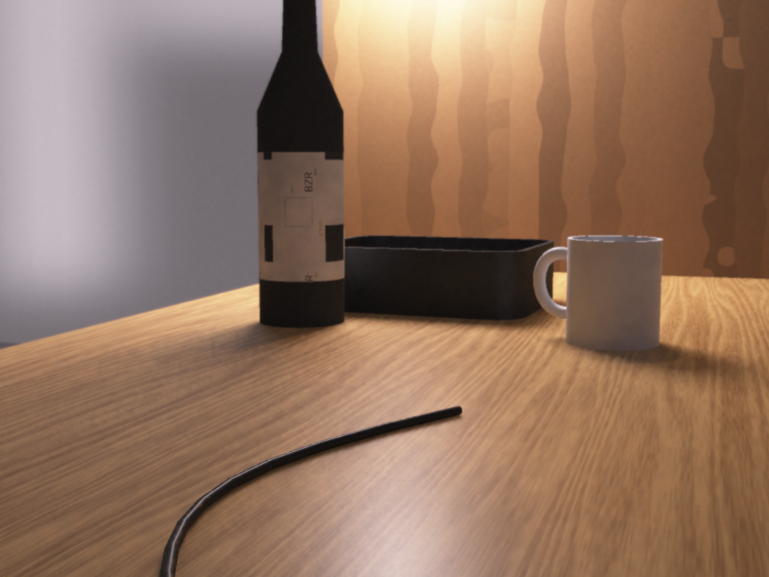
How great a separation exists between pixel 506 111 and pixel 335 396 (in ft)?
2.683

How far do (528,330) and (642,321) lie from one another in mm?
120

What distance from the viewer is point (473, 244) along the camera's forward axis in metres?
1.099

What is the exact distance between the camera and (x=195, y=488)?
432 millimetres

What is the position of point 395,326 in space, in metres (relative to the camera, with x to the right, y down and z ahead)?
(0.009, 0.033, 0.881)

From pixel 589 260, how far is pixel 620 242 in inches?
1.07

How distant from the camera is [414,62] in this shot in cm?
137.6

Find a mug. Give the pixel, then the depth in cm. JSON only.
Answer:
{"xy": [607, 291], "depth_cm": 76.1}

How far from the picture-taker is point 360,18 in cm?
139.2

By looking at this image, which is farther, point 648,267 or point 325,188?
point 325,188

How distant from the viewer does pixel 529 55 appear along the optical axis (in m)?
1.328

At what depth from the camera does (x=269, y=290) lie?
0.878 meters

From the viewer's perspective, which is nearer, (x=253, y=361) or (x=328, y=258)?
(x=253, y=361)

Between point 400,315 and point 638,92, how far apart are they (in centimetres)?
53.7

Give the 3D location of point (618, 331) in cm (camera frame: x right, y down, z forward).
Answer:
(17.6, 3.2, 76.2)

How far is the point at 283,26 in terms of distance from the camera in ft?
2.860

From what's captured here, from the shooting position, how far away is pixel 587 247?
0.766 meters
